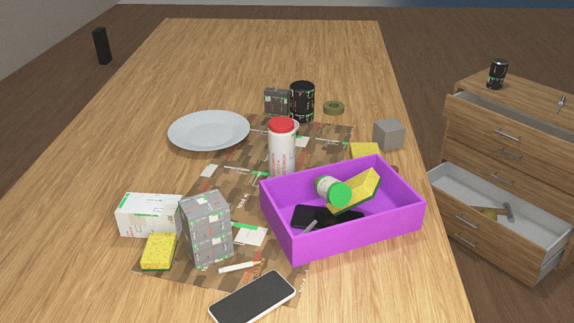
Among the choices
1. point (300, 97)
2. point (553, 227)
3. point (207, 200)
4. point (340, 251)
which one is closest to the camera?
point (207, 200)

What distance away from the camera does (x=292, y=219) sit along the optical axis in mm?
1013

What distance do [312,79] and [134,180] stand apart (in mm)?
766

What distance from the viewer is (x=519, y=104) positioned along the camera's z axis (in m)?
1.867

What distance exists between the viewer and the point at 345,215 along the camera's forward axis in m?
1.023

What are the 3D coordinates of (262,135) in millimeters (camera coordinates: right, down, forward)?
(-71, -75, 1331)

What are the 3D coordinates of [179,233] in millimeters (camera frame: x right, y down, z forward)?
(-229, 153, 982)

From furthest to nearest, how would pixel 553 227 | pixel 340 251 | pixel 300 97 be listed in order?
pixel 553 227, pixel 300 97, pixel 340 251

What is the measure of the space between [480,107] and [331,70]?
65.4cm

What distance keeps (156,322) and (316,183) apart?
42.0 centimetres

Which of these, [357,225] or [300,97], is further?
[300,97]

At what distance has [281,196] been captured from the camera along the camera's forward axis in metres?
1.065

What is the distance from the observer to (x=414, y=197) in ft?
3.236

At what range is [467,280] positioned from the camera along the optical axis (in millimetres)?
1939

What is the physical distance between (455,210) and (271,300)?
139.7 cm

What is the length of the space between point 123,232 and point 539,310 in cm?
163.0

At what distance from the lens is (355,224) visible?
91.4 centimetres

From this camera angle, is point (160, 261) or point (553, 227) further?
point (553, 227)

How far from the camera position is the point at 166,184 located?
3.750 ft

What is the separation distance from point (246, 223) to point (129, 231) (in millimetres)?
247

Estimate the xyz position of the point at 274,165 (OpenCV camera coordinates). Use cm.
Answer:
(-3.0, 1.0, 112.6)

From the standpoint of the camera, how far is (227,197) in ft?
3.594
